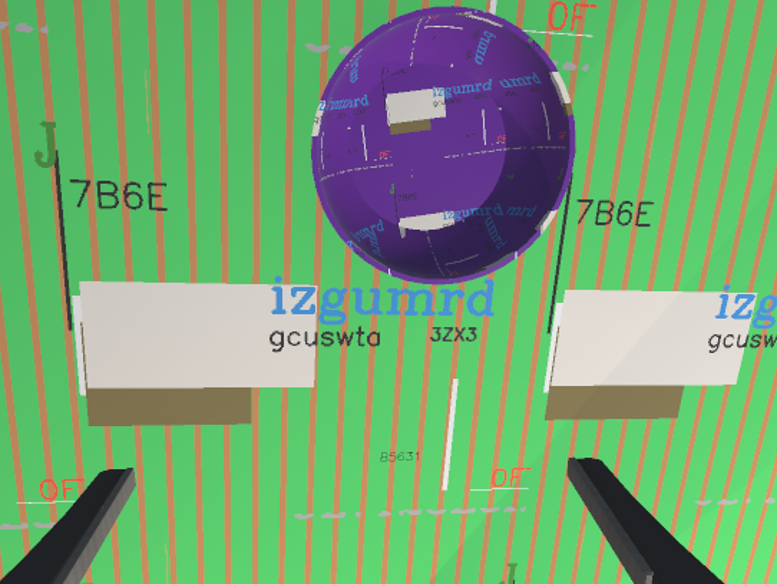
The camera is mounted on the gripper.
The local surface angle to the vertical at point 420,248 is 35 degrees.
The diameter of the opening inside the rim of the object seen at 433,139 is 9.7 cm.
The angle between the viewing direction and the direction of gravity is 18 degrees.
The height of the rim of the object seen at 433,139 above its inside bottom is 3.1 cm.
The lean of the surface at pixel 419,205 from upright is 90 degrees.
